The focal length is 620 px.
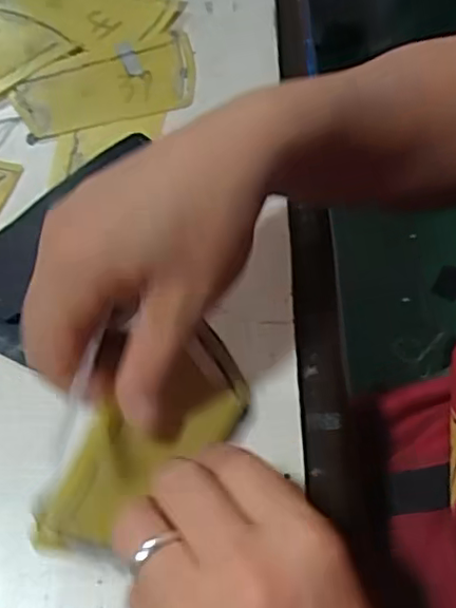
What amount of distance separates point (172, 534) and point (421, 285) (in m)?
1.03

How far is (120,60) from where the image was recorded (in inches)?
15.98

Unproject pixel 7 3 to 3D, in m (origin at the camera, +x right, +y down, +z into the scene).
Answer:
(-0.145, -0.198, 0.415)

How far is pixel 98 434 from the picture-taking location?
25.3 centimetres

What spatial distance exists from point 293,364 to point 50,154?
0.19 metres

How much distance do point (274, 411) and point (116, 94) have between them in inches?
8.92

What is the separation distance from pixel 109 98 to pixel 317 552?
1.001ft

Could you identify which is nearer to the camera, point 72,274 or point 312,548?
point 312,548

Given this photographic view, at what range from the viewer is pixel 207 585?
7.28 inches

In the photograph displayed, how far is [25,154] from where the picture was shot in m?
0.37

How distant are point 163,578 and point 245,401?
4.35 inches

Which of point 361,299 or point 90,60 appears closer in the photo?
point 90,60

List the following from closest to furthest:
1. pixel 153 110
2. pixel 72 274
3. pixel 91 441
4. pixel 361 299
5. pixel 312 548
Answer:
pixel 312 548, pixel 72 274, pixel 91 441, pixel 153 110, pixel 361 299

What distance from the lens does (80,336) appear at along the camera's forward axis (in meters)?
0.23

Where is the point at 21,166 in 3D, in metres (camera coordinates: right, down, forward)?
(-0.121, -0.080, 0.365)

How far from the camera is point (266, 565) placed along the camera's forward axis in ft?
0.60

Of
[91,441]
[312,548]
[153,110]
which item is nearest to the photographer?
[312,548]

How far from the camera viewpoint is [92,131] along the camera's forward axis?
14.81 inches

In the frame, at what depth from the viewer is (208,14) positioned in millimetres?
438

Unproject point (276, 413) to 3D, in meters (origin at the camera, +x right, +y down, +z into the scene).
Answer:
(0.023, 0.053, 0.297)

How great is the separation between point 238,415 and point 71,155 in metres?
0.19

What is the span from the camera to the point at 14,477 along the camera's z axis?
0.914 feet

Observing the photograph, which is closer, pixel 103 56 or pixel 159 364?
pixel 159 364
